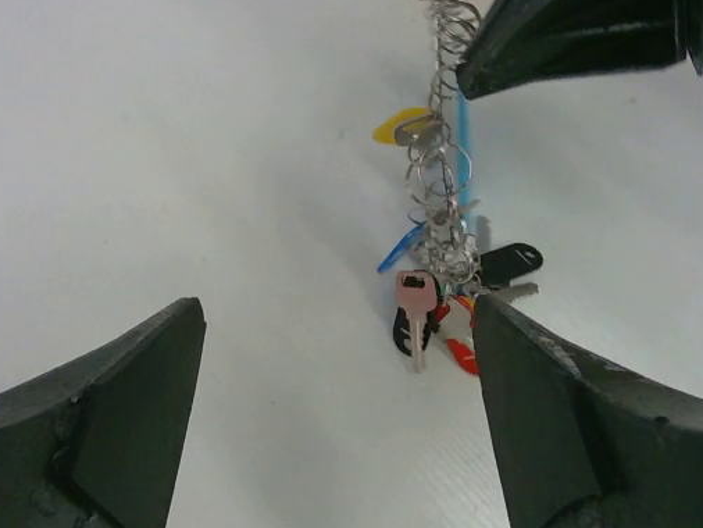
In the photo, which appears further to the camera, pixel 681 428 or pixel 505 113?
pixel 505 113

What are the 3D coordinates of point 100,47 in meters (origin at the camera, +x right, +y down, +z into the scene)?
(-0.181, -0.156, 0.379)

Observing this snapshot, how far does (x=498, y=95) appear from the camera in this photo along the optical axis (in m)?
0.376

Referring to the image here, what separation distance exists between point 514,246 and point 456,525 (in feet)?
0.495

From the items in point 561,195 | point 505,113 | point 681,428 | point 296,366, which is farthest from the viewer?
point 505,113

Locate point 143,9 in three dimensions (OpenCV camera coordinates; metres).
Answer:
(-0.158, -0.194, 0.399)

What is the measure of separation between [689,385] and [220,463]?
24.4 cm

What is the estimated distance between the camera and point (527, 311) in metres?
0.303

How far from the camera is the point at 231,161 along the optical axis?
0.339m

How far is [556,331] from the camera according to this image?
0.980 ft

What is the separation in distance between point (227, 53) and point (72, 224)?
16.3 centimetres

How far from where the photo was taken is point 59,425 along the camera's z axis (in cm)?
7.4

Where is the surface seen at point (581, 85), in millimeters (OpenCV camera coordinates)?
(165, -128, 384)

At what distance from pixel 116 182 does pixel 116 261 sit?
5.5cm

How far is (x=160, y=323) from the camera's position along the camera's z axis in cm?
12.0

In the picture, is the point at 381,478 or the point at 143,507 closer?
the point at 143,507

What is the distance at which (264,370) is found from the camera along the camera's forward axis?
0.281 meters

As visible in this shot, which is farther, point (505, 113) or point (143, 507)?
point (505, 113)

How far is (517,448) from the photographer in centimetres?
11.3

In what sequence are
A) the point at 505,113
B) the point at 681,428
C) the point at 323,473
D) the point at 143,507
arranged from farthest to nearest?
the point at 505,113 → the point at 323,473 → the point at 143,507 → the point at 681,428

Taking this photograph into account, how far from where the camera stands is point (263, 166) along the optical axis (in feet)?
1.111

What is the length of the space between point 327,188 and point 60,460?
27.1 centimetres

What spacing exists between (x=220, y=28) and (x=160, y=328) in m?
0.340
